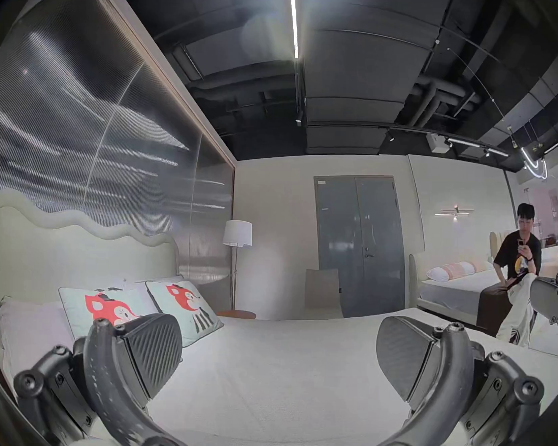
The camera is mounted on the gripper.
(1) I need to know: is point (256, 174) nearer the camera than point (176, 144) is?
Solution: Nope.
(2) Find the distance between point (420, 267) and the camera.
Solution: 2.38 m.
(3) How far does point (261, 354) lie from the point of view of this shot?
Solution: 0.75 m.
